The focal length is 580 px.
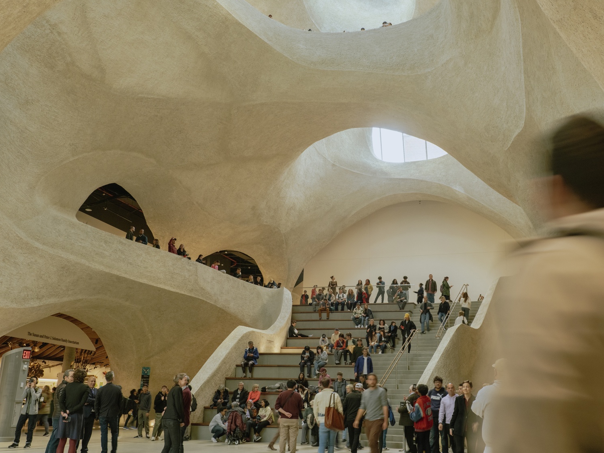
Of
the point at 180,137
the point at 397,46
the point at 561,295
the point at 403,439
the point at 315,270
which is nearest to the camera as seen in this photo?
the point at 561,295

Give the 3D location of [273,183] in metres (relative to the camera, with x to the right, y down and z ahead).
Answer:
(-1.17, -1.79, 24.31)

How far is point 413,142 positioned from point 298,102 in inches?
620

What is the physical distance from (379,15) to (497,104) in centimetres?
1551

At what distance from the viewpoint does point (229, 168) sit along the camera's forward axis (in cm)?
2224

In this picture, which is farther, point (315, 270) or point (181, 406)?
point (315, 270)

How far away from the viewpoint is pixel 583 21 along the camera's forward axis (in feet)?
15.2

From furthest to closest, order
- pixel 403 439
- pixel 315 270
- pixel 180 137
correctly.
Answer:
pixel 315 270
pixel 180 137
pixel 403 439

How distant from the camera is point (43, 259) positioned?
15.3 meters

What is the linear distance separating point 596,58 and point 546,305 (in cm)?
512

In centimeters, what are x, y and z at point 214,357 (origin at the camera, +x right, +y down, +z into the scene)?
(-254, 383, 1730)

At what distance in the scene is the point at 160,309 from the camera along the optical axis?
19.2 metres

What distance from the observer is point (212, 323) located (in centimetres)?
2049

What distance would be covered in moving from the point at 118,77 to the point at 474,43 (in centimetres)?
953

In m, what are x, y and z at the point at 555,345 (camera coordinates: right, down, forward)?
(0.34, 0.16, 0.76)

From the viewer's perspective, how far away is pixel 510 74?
1249 cm

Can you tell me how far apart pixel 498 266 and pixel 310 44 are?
1703 centimetres

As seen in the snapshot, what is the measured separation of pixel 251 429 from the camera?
14.3 m

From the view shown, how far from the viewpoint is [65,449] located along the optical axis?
11.8 metres

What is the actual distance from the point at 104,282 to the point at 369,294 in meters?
13.3

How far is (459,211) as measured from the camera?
3057 centimetres

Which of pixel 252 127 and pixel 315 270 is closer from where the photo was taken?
pixel 252 127

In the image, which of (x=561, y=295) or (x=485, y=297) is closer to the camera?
(x=561, y=295)
